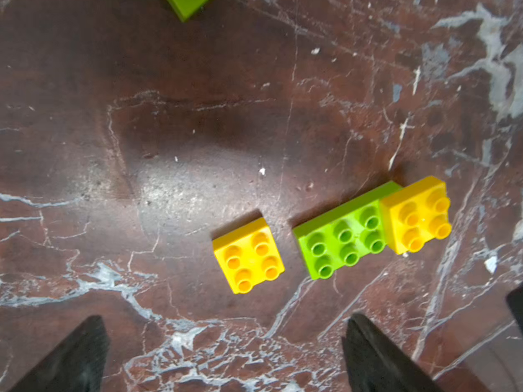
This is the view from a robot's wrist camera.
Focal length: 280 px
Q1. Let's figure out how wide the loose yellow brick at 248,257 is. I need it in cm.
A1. I'd put it at 3.2cm.

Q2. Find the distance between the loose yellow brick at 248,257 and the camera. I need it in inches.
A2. I'd estimate 6.0in.

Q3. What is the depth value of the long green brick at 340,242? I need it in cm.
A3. Its depth is about 15.4cm.

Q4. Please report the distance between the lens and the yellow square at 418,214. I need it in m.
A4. It's 0.149m away.

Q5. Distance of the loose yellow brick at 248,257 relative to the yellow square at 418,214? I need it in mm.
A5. Approximately 91mm.

